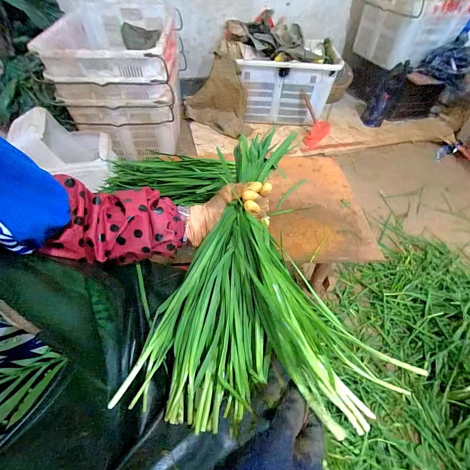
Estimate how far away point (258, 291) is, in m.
0.276
